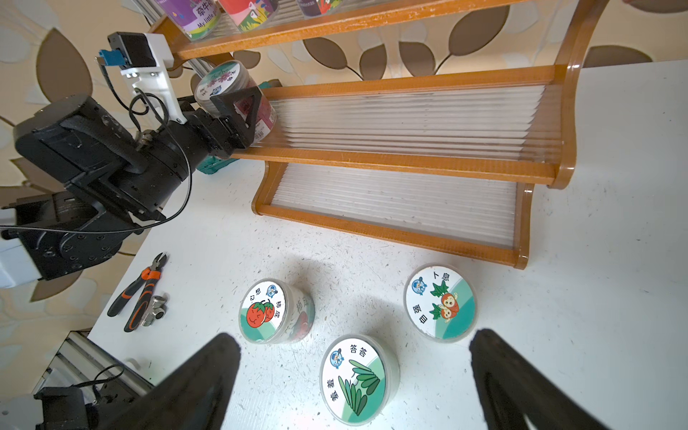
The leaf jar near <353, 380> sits 272 mm from the camera.
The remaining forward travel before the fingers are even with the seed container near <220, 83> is 321 mm.
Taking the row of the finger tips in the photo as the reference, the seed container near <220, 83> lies above it.
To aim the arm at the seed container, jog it 190 mm to the left and 86 mm up.
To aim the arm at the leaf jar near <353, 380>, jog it 3 mm to the right and 194 mm down.
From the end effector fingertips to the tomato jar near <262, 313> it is 291 mm.
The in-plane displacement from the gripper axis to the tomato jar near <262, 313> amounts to 126 mm to the left and 188 mm down.
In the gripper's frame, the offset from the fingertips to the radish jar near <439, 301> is 102 mm to the right, 124 mm down and 143 mm forward.
